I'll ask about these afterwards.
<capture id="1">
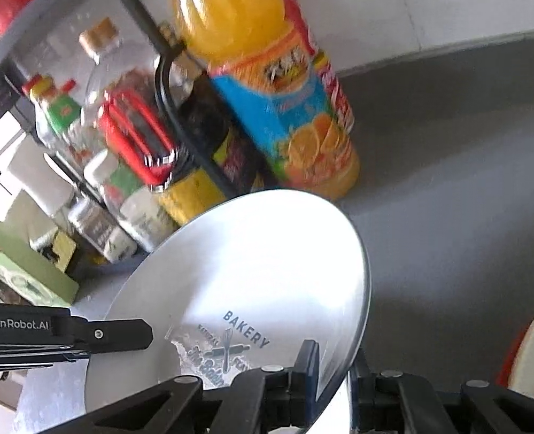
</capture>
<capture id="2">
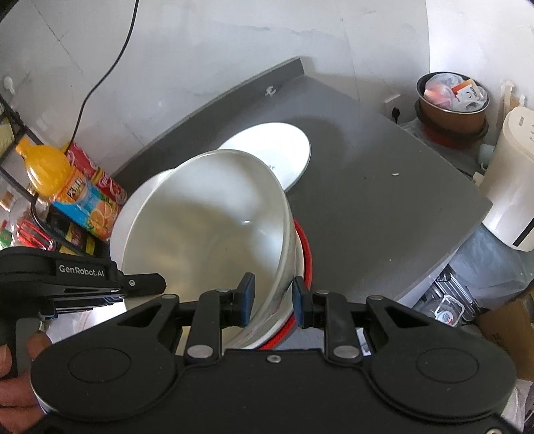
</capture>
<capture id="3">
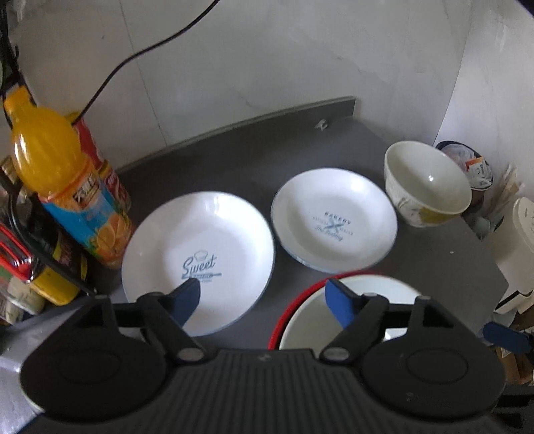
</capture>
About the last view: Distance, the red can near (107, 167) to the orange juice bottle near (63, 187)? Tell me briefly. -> They're about 14.8 centimetres apart.
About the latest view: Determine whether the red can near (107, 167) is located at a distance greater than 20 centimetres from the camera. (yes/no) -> yes
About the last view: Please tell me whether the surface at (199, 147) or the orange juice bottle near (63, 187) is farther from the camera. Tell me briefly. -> The farther one is the surface at (199, 147).
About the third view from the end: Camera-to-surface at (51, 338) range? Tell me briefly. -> Its depth is about 15.7 centimetres.
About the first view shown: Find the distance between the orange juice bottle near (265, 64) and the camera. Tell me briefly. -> Maybe 29.1 centimetres.
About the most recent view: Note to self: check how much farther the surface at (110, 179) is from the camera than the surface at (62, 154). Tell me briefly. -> 15.8 centimetres, approximately.
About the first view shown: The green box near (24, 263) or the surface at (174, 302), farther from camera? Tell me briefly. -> The green box near (24, 263) is further.
